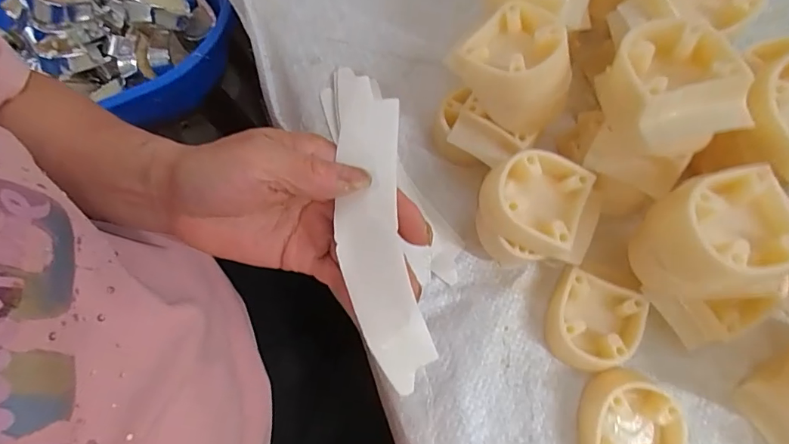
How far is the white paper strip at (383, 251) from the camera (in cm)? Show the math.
Edge pixels: (350, 70), (402, 395)
Physical size ≈ 15.9 cm
Size in pixels = √((402 - 350)² + (395 - 70)²) = 329 px
Focal length ≈ 460 px
Depth = focal length · physical size / size in pixels = 460 · 15.9 / 329 = 22.2 cm
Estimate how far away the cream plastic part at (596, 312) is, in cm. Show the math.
Edge pixels: (548, 304), (640, 342)
Physical size ≈ 5.7 cm
Size in pixels = √((640 - 548)² + (342 - 304)²) = 100 px
Depth = focal length · physical size / size in pixels = 460 · 5.7 / 100 = 26.2 cm
